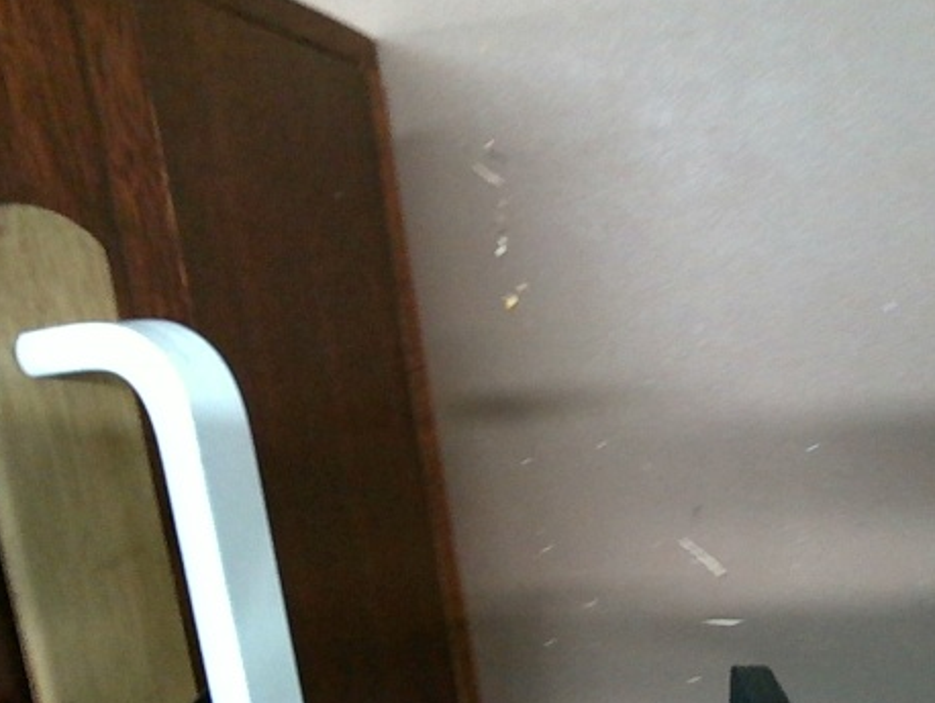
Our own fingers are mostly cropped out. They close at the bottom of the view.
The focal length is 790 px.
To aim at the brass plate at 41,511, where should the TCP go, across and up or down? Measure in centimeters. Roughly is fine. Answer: 7 to the left, then 5 up
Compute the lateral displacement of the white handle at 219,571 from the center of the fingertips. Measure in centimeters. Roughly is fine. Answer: 4 to the left
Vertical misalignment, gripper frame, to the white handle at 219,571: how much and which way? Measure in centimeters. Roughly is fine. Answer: 4 up
